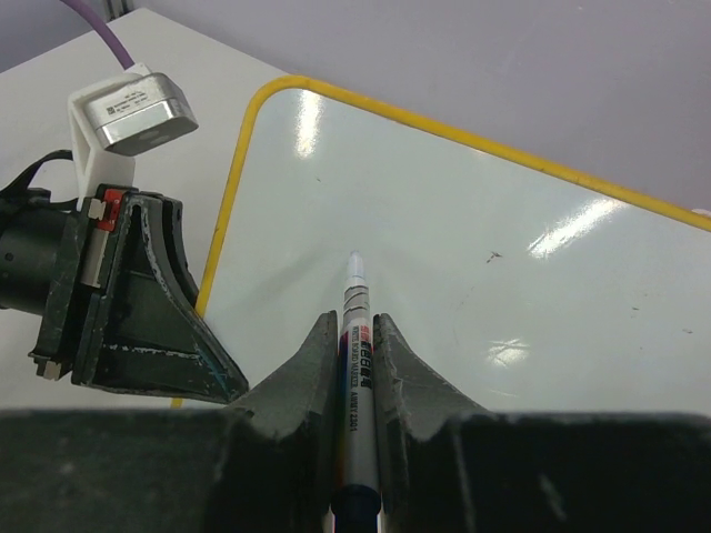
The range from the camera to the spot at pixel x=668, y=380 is 0.223 metres.
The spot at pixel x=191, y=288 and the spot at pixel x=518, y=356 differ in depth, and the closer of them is the spot at pixel x=518, y=356.
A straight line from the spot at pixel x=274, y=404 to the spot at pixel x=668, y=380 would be 0.218 metres long.
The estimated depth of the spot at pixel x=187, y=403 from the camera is 0.285 metres.
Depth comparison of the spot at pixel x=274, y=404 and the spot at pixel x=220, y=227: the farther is the spot at pixel x=220, y=227.
